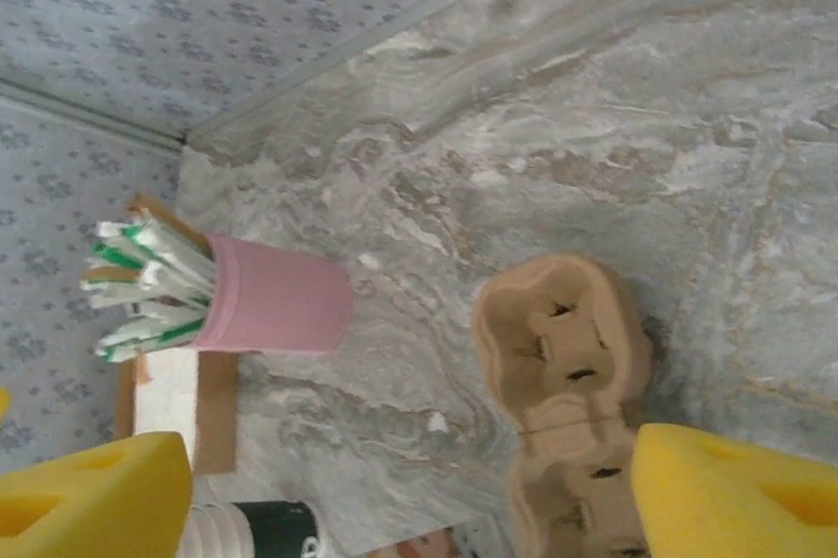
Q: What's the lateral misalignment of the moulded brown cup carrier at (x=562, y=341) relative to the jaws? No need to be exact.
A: right by 0.11 metres
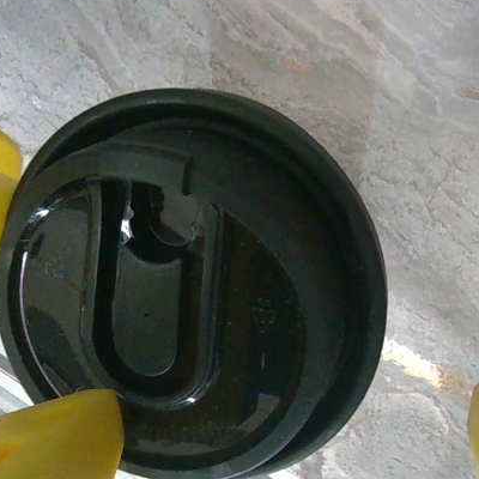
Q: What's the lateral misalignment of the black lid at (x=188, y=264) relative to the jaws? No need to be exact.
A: left by 0.02 metres
